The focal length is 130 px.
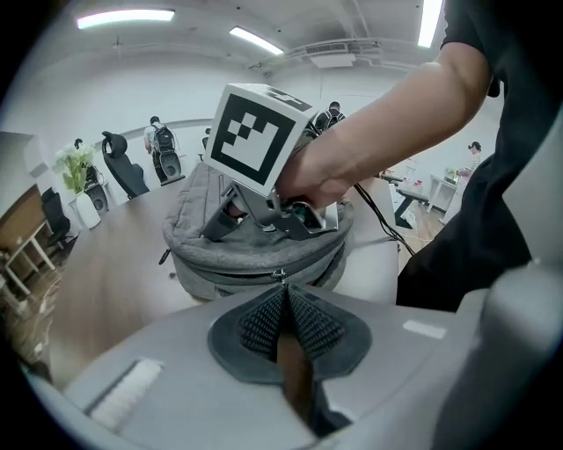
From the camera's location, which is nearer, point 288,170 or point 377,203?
point 288,170

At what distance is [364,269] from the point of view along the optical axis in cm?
17.0

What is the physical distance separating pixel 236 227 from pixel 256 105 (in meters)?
0.125

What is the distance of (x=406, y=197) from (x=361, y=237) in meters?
0.884

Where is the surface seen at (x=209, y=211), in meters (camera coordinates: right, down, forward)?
(-0.129, -0.018, 0.213)

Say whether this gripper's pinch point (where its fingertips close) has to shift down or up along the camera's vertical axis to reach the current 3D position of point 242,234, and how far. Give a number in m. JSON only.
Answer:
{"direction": "up", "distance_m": 0.036}

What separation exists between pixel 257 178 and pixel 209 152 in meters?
0.054

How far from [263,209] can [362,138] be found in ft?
0.378

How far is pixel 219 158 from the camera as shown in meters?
0.108

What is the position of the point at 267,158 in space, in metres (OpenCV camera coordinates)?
(-0.013, -0.052, 0.104)

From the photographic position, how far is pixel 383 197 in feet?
1.306

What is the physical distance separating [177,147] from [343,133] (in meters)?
3.589

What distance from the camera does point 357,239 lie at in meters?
0.223

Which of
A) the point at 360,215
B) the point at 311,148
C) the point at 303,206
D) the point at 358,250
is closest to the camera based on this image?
the point at 311,148

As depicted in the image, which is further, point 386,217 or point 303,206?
point 386,217

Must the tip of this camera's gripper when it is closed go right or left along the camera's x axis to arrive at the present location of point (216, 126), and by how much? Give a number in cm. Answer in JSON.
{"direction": "left", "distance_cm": 6.8}

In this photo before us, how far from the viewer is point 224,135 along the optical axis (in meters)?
0.100

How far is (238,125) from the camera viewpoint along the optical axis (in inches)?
3.75

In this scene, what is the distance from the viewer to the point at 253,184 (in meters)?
0.114

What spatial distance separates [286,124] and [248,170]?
5.0 cm

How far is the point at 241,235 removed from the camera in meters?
0.175

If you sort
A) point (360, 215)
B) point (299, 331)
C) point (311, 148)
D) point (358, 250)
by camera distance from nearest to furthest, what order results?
point (299, 331), point (311, 148), point (358, 250), point (360, 215)

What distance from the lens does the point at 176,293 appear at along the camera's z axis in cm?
12.7

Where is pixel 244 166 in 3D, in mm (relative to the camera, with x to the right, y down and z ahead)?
(-35, -48, 109)

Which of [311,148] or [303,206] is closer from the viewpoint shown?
[311,148]

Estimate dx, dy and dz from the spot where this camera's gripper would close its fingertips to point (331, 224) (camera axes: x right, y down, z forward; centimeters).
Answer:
(4.8, -5.0, 4.3)

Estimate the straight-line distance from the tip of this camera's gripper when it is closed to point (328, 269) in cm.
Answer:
7.4
